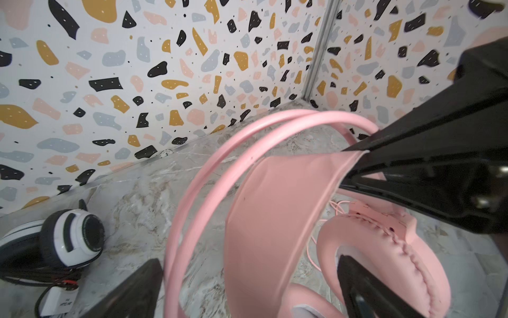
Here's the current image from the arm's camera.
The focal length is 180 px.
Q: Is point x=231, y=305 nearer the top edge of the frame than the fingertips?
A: no
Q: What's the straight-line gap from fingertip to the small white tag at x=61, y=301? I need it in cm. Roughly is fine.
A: 37 cm
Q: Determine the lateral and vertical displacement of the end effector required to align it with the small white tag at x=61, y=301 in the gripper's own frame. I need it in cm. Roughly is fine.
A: left: 29 cm, down: 21 cm
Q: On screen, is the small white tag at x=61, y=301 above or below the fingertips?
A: below
